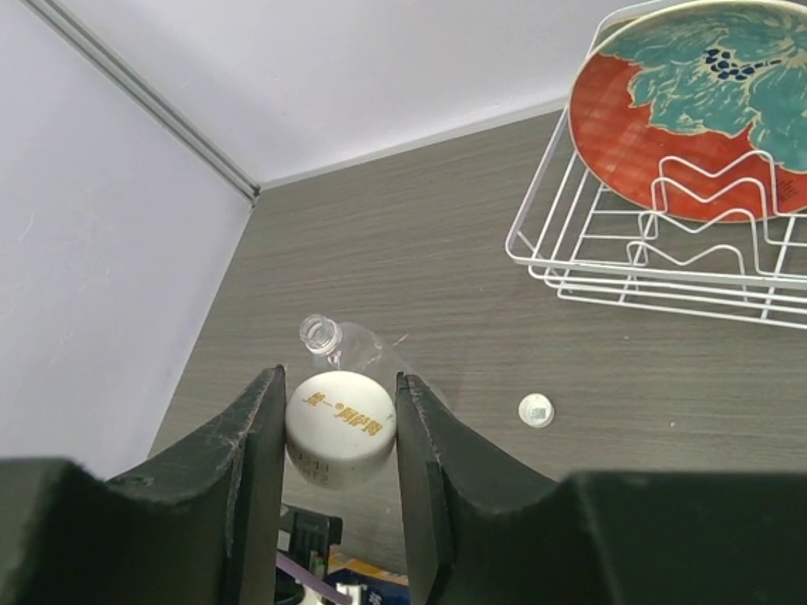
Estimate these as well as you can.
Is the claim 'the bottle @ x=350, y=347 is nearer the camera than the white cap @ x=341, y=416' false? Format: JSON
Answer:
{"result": "yes"}
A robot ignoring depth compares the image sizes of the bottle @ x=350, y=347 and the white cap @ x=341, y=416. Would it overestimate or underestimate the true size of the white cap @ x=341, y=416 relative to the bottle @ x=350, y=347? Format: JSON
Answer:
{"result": "overestimate"}
